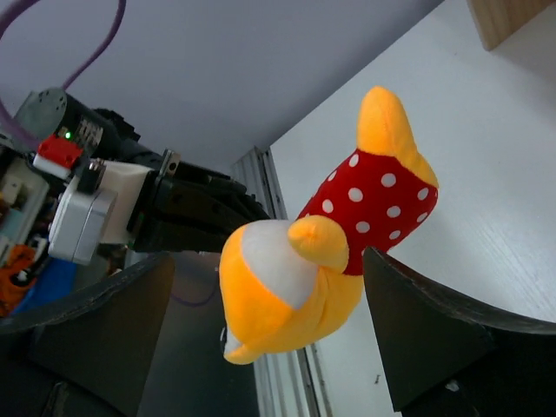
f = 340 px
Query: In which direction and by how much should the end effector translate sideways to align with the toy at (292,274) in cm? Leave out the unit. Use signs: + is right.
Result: +1.2
